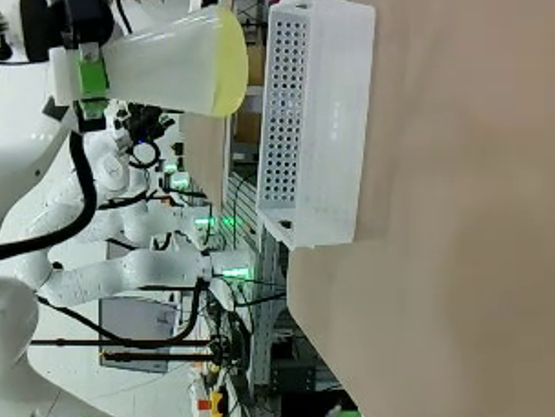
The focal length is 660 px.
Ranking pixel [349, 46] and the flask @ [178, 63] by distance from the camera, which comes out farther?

pixel [349, 46]

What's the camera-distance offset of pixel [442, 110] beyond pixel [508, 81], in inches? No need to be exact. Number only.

4

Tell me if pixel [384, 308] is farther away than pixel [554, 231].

Yes

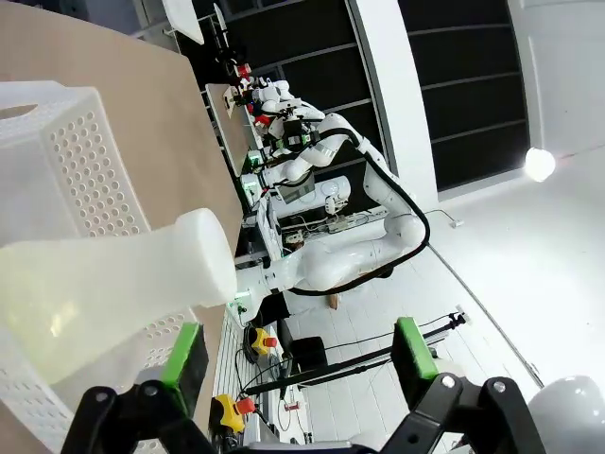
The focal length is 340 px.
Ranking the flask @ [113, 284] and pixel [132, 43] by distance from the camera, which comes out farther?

pixel [132, 43]

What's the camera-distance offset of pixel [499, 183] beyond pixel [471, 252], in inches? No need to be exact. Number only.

47

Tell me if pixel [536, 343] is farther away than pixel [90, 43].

Yes

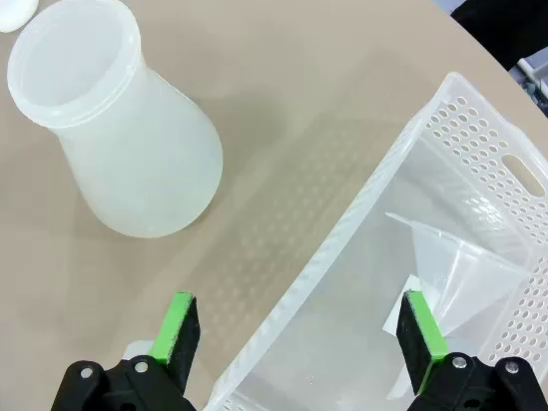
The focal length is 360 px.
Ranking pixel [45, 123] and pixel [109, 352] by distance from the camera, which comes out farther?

pixel [109, 352]

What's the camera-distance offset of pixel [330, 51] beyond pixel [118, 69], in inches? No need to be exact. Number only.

8

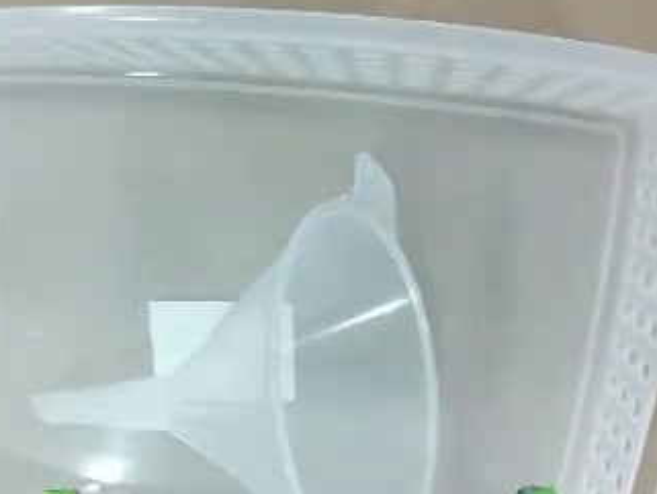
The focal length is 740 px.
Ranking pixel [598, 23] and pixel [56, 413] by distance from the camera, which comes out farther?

pixel [56, 413]

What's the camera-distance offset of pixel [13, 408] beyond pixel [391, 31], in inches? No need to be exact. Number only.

4

